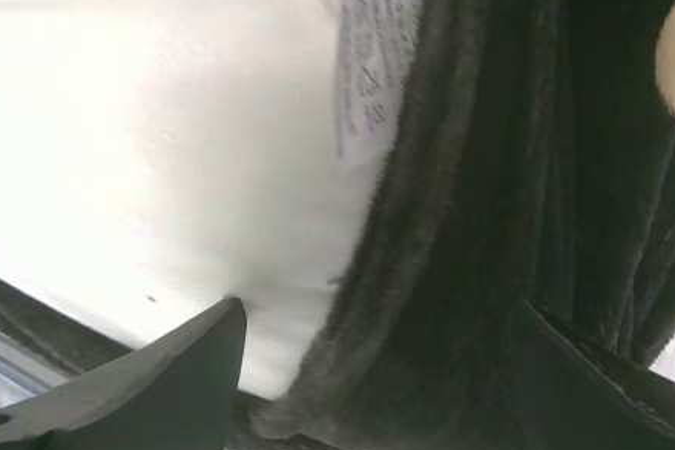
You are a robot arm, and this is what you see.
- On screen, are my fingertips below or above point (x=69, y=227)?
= below
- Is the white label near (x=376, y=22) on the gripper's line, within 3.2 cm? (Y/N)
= N
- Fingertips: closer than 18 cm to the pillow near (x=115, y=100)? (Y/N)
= Y
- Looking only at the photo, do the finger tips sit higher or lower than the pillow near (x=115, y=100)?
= lower
